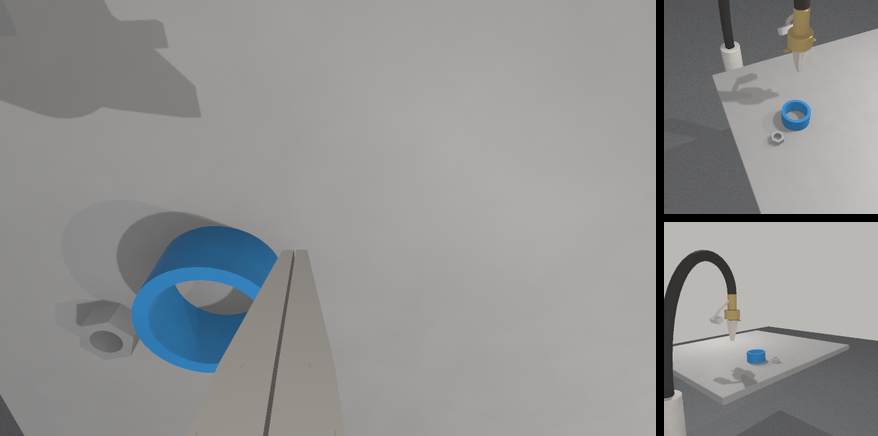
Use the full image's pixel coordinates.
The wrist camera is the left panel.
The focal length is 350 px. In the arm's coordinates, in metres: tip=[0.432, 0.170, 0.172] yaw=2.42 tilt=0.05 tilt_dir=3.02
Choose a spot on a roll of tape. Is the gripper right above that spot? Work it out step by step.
Roll of tape: pixel (185, 322)
Spot straight below the gripper: (299, 157)
Offset right in the image ≈ -0.093 m
Offset up in the image ≈ -0.121 m
Image right, in the arm's axes = (cos(yaw), sin(yaw)) = (cos(2.42), sin(2.42)) = (-0.751, 0.661)
Image up, in the arm's axes = (-sin(yaw), cos(yaw)) = (-0.661, -0.751)
Move = offset right × image right + offset up × image up = -0.093 × (-0.751, 0.661) + (-0.121) × (-0.661, -0.751) = (0.150, 0.029) m
Target = tip + move = (0.432, 0.170) + (0.150, 0.029) = (0.582, 0.199) m
Distance to move = √(0.150² + 0.029²) = 0.153 m
Lined up (within 0.02 m)? 0.153 ≥ 0.02, so no
